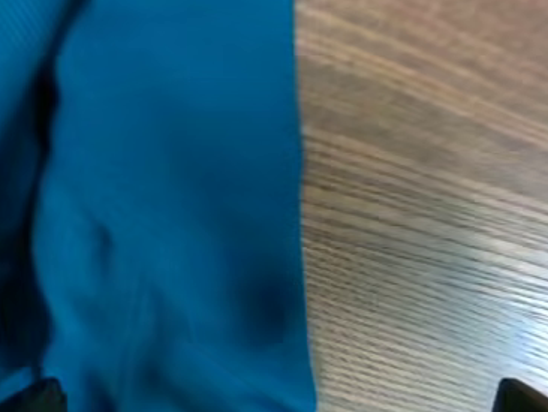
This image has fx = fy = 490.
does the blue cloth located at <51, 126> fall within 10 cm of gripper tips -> Yes.
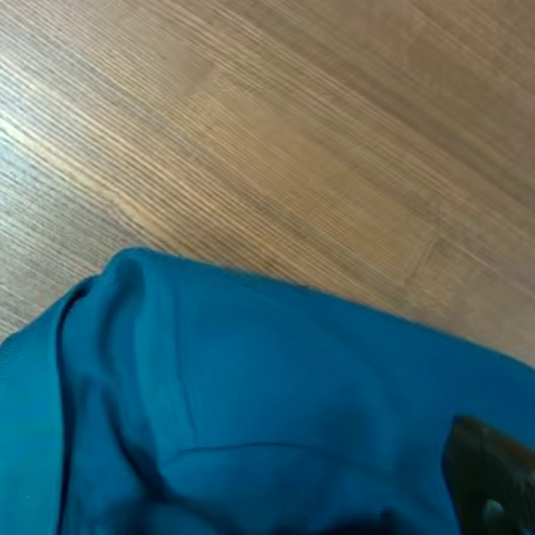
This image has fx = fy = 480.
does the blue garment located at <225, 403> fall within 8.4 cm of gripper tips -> No.
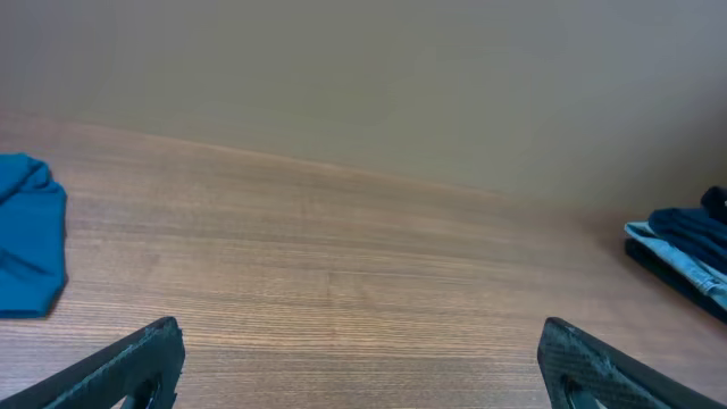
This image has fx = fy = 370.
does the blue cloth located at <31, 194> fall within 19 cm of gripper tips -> No.
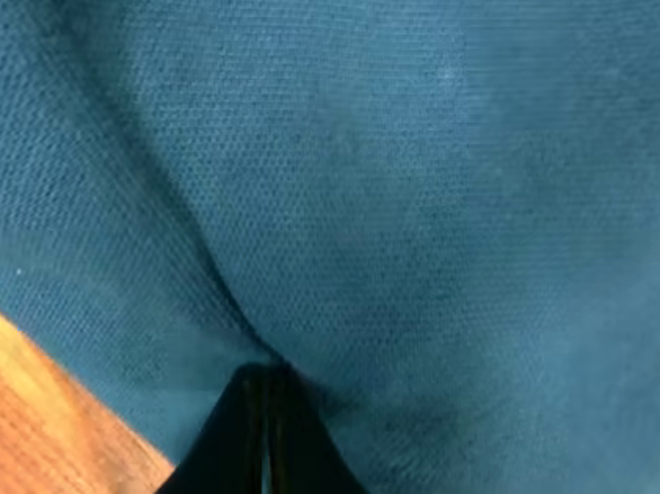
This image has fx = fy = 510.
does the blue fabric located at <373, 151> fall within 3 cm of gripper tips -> No.
